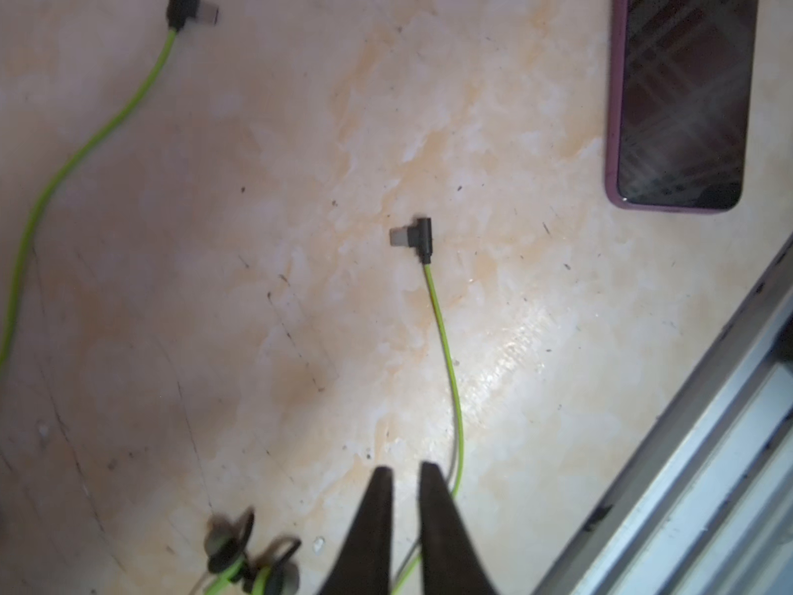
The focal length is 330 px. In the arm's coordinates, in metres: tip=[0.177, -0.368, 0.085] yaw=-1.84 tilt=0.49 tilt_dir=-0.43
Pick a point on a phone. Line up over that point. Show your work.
Phone: at (681, 44)
Spot straight below the gripper: (391, 401)
Offset right in the image ≈ 0.150 m
Offset up in the image ≈ 0.172 m
Image right, in the arm's axes = (cos(yaw), sin(yaw)) = (cos(-1.84), sin(-1.84)) = (-0.266, -0.964)
Image up, in the arm's axes = (-sin(yaw), cos(yaw)) = (0.964, -0.266)
Move = offset right × image right + offset up × image up = 0.150 × (-0.266, -0.964) + 0.172 × (0.964, -0.266) = (0.126, -0.190) m
Goal = tip + move = (0.177, -0.368) + (0.126, -0.190) = (0.303, -0.558) m
Length of the move = √(0.126² + (-0.190)²) = 0.228 m
Lined up to begin with (within 0.02 m)? 0.228 ≥ 0.02, so no
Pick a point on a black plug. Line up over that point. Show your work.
Black plug: at (413, 236)
Spot straight below the gripper: (391, 401)
Offset right in the image ≈ 0.011 m
Offset up in the image ≈ 0.079 m
Image right, in the arm's axes = (cos(yaw), sin(yaw)) = (cos(-1.84), sin(-1.84)) = (-0.266, -0.964)
Image up, in the arm's axes = (-sin(yaw), cos(yaw)) = (0.964, -0.266)
Move = offset right × image right + offset up × image up = 0.011 × (-0.266, -0.964) + 0.079 × (0.964, -0.266) = (0.073, -0.032) m
Goal = tip + move = (0.177, -0.368) + (0.073, -0.032) = (0.250, -0.400) m
Length of the move = √(0.073² + (-0.032)²) = 0.080 m
Lined up to begin with (within 0.02 m)? 0.080 ≥ 0.02, so no
